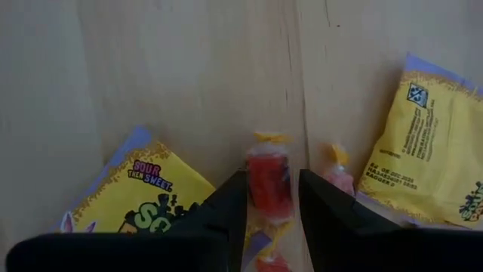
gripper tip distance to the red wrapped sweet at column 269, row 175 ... 0.2 centimeters.
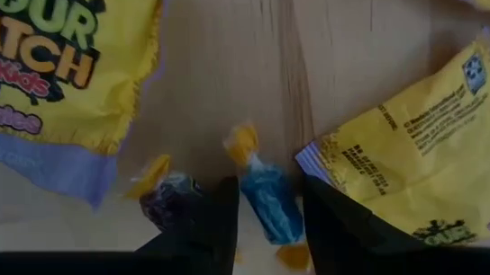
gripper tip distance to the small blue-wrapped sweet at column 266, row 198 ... 0.7 centimeters.
